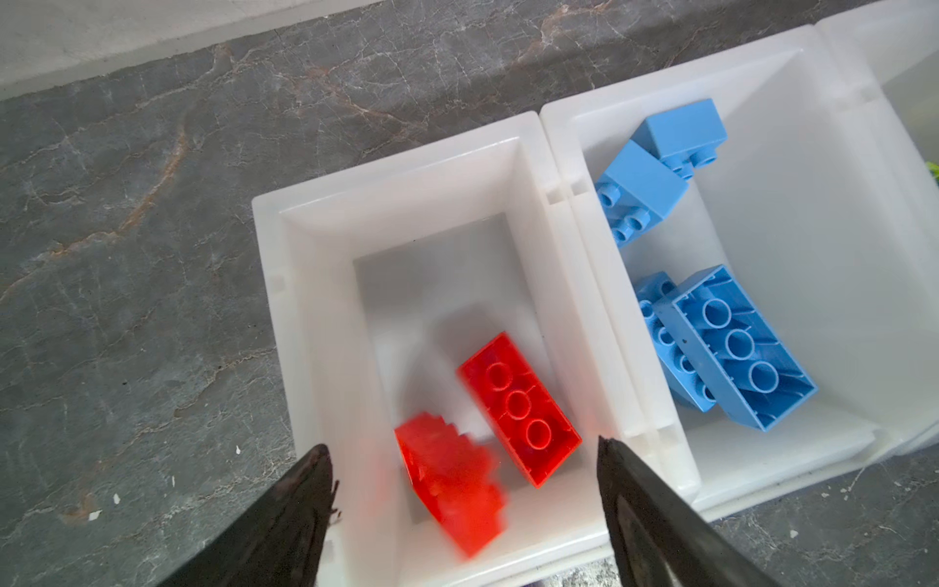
the depth at the blue rectangular plastic brick at column 754, row 377?
Options: 150 mm | 83 mm
150 mm
10 mm wide hole, the red lego at column 536, row 433 pass or not
Options: No | Yes
No
open gripper how much for the blue lego at column 682, row 133?
Options: 262 mm | 128 mm | 31 mm | 63 mm
31 mm
Say the depth of the red lego at column 536, row 433.
Options: 116 mm | 165 mm
165 mm
